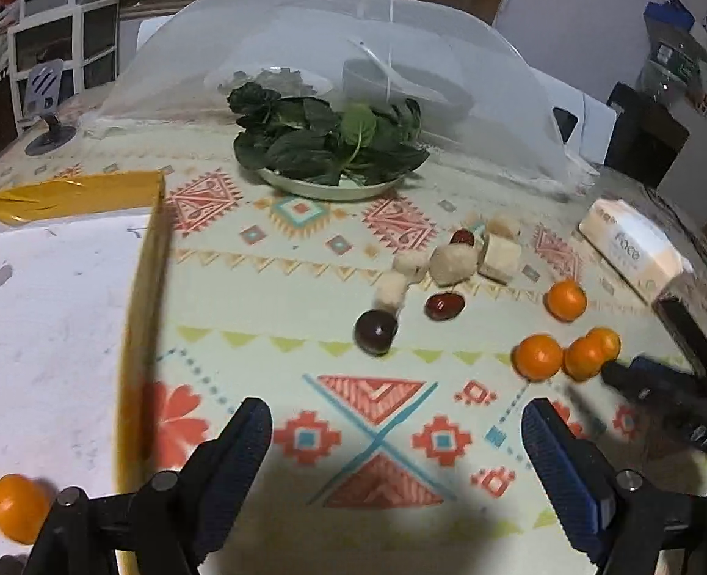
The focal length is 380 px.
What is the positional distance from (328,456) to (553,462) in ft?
0.420

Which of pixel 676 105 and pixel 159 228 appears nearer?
pixel 159 228

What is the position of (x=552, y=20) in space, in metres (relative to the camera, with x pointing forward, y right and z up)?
(1.031, 0.728, 1.057)

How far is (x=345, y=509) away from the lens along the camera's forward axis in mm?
163

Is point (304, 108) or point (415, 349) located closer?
point (415, 349)

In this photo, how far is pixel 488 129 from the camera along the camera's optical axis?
1.431ft

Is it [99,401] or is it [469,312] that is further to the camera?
[469,312]

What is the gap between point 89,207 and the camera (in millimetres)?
254

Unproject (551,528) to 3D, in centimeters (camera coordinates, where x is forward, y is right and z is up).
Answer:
(16.3, 11.1, -14.1)

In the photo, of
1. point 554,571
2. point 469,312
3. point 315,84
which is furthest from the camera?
point 315,84

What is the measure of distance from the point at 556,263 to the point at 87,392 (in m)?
0.415

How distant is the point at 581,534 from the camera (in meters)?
0.059

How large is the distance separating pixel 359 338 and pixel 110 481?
16.8cm

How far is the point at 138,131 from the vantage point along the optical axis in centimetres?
38.1

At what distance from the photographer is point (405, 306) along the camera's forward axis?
0.875 feet

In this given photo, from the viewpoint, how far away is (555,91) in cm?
80.2

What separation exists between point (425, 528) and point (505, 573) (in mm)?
53

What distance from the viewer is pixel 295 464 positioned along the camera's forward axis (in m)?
0.175

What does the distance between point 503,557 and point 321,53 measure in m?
0.586

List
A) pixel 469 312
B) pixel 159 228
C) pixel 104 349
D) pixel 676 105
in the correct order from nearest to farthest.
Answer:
pixel 104 349
pixel 159 228
pixel 469 312
pixel 676 105

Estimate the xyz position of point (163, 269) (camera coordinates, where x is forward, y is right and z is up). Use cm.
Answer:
(24.7, -13.8, 1.4)

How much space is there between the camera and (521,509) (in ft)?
0.560

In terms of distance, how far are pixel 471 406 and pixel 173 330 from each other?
19.3cm
